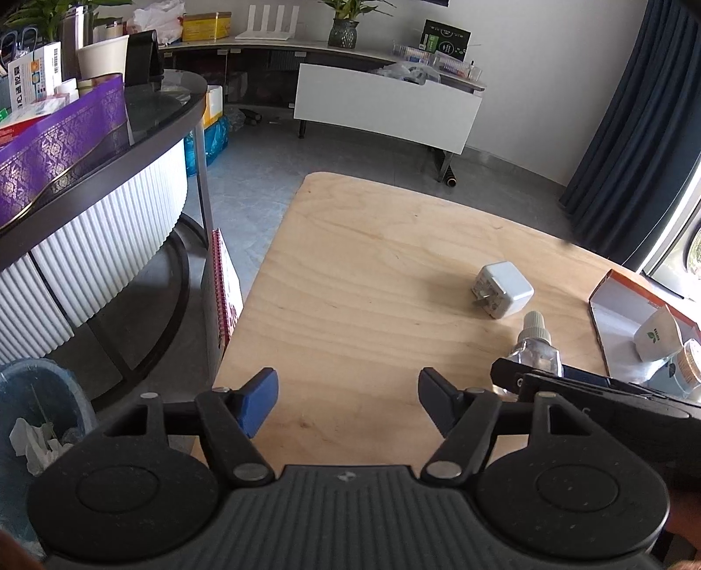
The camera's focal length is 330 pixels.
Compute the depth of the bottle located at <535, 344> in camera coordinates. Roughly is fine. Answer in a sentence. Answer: It's about 201 millimetres away.
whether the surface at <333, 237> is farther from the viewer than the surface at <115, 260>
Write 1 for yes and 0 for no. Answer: 0
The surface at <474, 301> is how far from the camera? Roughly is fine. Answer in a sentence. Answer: I'd estimate 255 millimetres.
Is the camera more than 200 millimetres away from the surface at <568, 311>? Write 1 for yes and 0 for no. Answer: 1
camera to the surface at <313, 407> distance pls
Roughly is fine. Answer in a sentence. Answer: It's 176 millimetres away.
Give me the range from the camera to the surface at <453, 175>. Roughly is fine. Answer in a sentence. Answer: I'd say 1213 millimetres.
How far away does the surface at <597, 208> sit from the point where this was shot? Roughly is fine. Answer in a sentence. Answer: I'd estimate 1052 millimetres.
